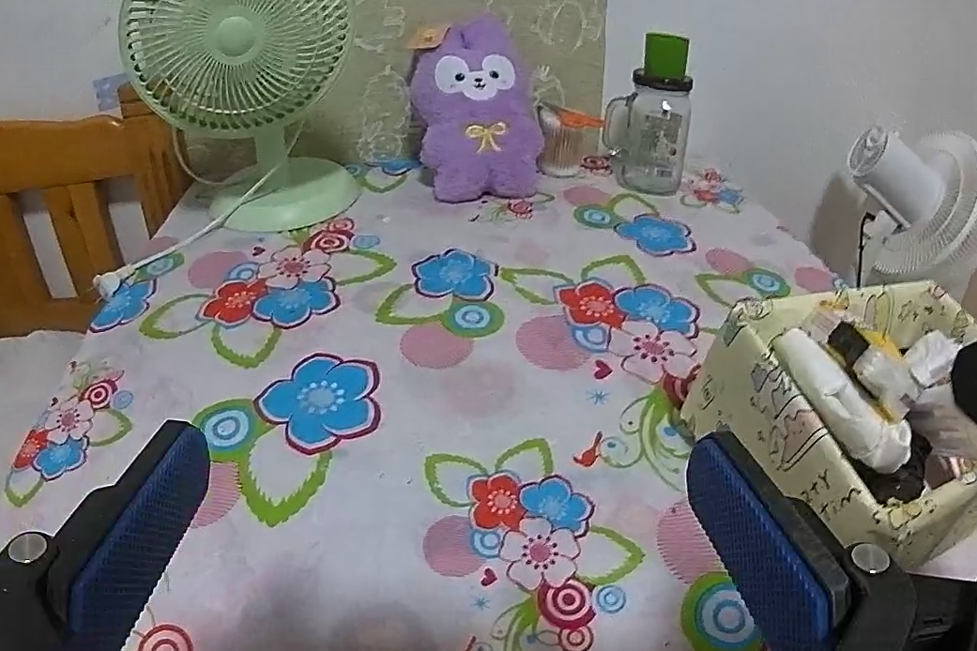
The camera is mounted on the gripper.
Input: Treating the image as a 2D array with row 0 at the bottom, is the purple plush in a higher-numbered row than the green desk fan?
1. no 2. yes
Output: 1
Input: Mirror this picture across its horizontal midline: is the green cap at [664, 61] now left or right of centre?
1. left 2. right
Output: 2
Input: If the green desk fan is struck on the side facing toward the green cap at [664, 61], which way does it get knocked from the camera's view, left or right?
1. left 2. right
Output: 1
Input: After a left-right flip of the picture, where would the purple plush sit relative to the green desk fan: left or right?
1. left 2. right
Output: 1
